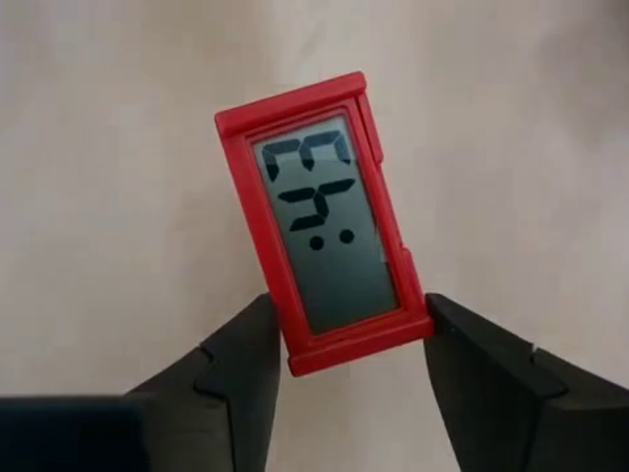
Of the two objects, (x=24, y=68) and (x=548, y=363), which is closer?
(x=548, y=363)

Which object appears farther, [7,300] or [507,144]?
[507,144]

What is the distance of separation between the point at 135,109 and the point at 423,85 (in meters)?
0.10

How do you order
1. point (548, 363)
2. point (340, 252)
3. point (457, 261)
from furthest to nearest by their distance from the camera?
point (457, 261), point (340, 252), point (548, 363)

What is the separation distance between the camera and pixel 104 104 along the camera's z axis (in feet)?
0.47

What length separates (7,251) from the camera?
13.2 centimetres

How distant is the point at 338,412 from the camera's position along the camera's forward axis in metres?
0.14

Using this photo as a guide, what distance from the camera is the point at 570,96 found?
0.17 meters

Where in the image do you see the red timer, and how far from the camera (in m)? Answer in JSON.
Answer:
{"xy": [325, 220], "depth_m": 0.097}

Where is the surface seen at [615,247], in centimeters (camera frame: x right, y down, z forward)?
(11.5, 0.4, 16.2)

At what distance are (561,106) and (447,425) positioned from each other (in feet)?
0.45

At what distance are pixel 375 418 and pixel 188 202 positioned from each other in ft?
0.31

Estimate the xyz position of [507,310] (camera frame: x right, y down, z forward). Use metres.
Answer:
(0.069, 0.026, 0.152)

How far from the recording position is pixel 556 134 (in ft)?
0.54

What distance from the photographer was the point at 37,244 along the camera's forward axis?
0.13m

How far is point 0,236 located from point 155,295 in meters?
0.05

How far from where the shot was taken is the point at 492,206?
0.16m

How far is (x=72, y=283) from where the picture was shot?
13.4 cm
